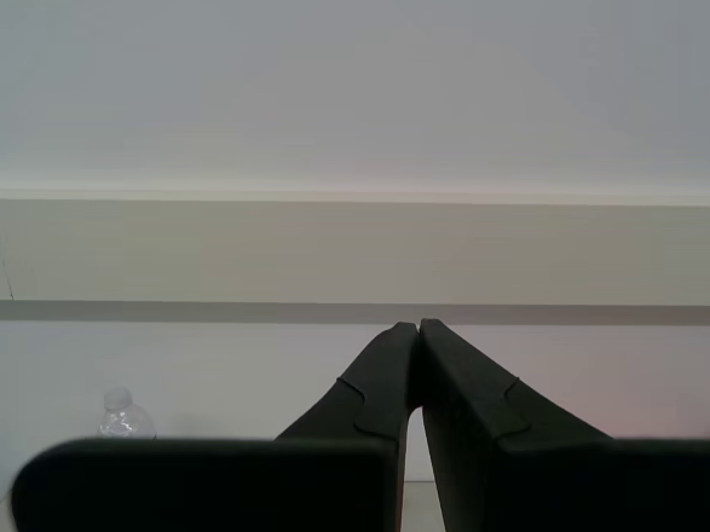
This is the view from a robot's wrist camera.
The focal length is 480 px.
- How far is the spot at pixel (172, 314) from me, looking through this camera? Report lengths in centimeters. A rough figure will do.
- 47 centimeters
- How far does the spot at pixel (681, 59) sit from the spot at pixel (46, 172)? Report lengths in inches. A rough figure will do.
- 20 inches
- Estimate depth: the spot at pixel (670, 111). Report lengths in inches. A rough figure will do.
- 14 inches
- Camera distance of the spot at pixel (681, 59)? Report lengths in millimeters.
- 351 millimeters
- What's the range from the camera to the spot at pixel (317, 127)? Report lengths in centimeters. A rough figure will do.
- 37 centimeters
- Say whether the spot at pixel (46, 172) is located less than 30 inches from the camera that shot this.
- Yes
